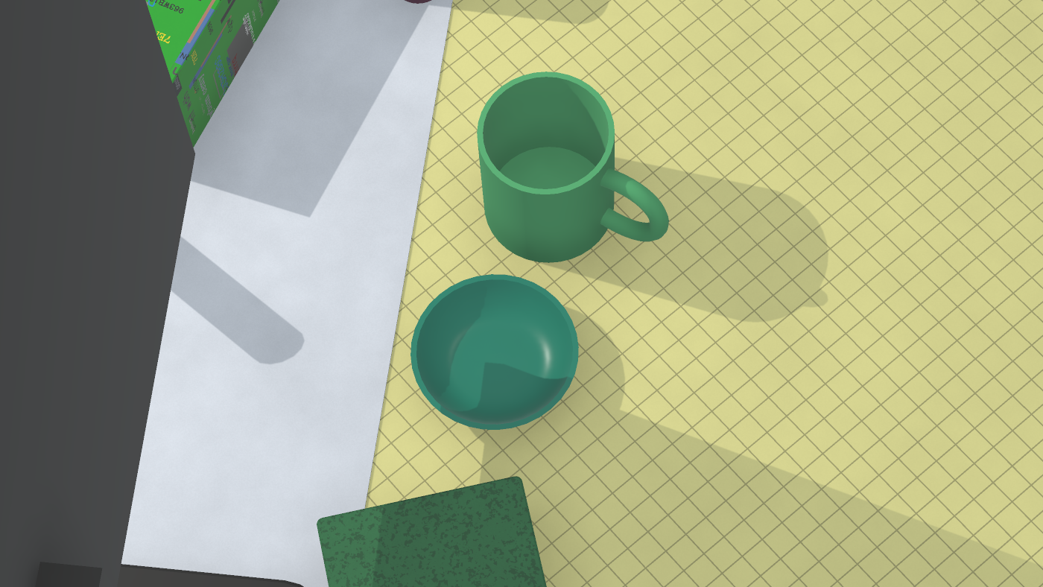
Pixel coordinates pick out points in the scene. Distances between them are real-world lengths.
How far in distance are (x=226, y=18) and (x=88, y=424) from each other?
35.0cm

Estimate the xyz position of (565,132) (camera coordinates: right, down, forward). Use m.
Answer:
(0.023, -0.086, 1.375)

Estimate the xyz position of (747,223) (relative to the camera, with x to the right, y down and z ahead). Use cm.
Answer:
(12.0, -3.8, 137.7)

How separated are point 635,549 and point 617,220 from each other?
17.4cm

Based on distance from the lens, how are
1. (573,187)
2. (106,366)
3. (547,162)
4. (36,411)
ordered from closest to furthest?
(36,411) < (106,366) < (573,187) < (547,162)

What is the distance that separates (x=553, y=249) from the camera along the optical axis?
135.6 cm

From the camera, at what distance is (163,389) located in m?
1.347

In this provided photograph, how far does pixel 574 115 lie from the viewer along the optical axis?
1.353m

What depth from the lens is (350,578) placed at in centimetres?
126.6

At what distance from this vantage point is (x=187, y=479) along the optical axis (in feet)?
4.354

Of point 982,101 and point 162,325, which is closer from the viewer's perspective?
point 162,325

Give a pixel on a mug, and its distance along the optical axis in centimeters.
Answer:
(555, 153), 139.2 centimeters

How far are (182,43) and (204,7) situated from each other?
0.92 inches

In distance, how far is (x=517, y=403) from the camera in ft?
4.378

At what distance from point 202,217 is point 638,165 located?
0.236 metres

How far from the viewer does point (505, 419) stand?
132.3 cm

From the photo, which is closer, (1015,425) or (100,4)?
(100,4)

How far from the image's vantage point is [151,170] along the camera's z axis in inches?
45.68
